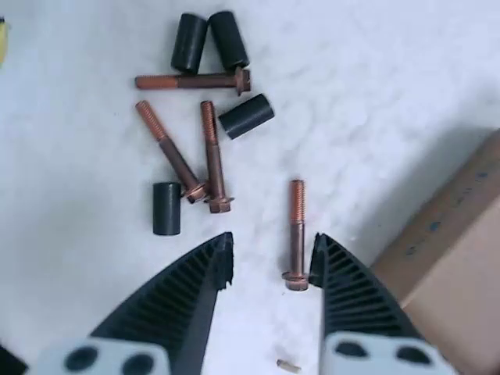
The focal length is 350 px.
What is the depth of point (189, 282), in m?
0.104
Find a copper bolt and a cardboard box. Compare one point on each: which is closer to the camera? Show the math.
Copper bolt: pixel (295, 277), depth ≈ 23.7 cm
Cardboard box: pixel (440, 267), depth ≈ 19.6 cm
Depths: 19.6 < 23.7
Closer: cardboard box
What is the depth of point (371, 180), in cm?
25.0
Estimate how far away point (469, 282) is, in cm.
25.8
